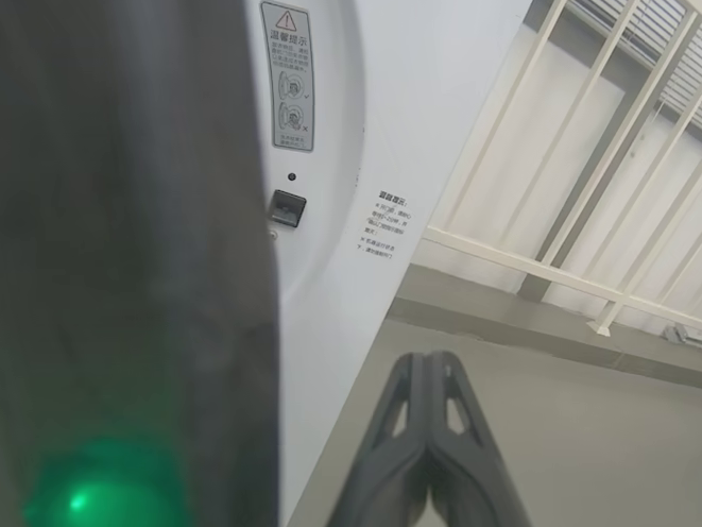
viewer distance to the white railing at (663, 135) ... 130.6 centimeters.
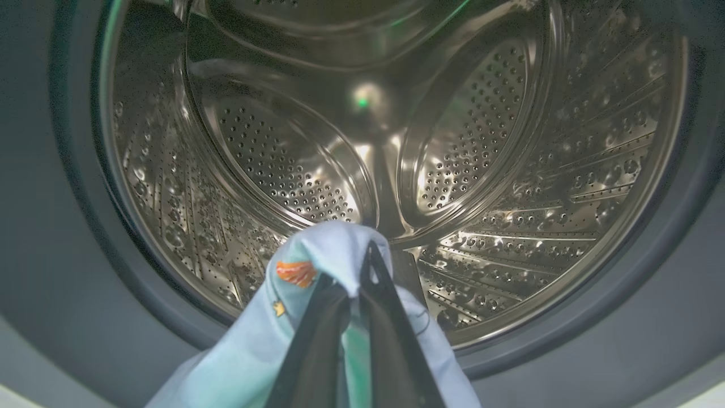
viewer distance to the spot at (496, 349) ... 21.8 centimeters.
